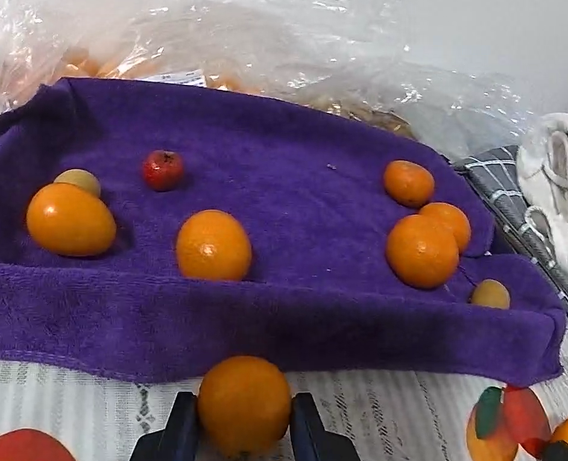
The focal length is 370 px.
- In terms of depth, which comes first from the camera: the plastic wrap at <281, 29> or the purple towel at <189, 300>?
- the purple towel
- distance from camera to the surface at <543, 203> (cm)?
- 33.4 centimeters.
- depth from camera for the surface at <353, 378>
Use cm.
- That's 14.8 centimeters.
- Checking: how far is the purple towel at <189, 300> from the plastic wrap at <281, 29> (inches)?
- Best guess: 11.8 inches.
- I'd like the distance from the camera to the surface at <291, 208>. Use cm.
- Approximately 22.7 centimeters.
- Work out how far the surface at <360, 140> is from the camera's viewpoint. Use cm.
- Roughly 31.1 centimeters from the viewpoint.
